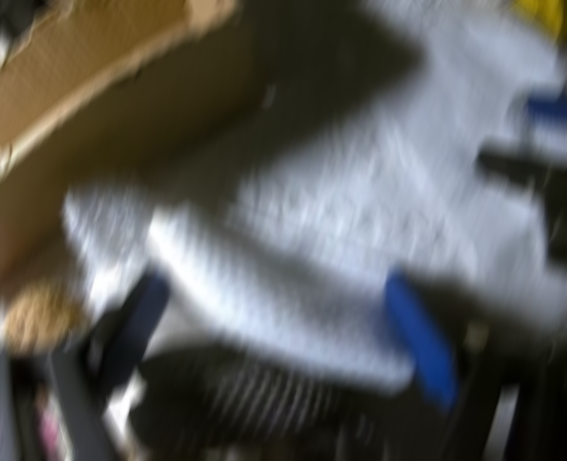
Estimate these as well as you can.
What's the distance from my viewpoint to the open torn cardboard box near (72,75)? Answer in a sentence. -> Measured from the camera, the open torn cardboard box near (72,75) is 177 millimeters away.
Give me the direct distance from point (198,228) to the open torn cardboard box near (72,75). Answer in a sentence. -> The distance from point (198,228) to the open torn cardboard box near (72,75) is 184 millimeters.
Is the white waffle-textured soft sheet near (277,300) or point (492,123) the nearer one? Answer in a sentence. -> Between the white waffle-textured soft sheet near (277,300) and point (492,123), the one that comes first in depth is the white waffle-textured soft sheet near (277,300).
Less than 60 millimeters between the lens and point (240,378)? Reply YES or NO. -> NO
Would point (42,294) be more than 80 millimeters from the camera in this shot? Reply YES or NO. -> YES
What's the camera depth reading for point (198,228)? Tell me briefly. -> Measured from the camera, point (198,228) is 114 millimeters away.
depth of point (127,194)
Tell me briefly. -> Point (127,194) has a depth from the camera of 120 millimeters.
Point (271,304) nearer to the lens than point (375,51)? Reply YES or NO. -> YES
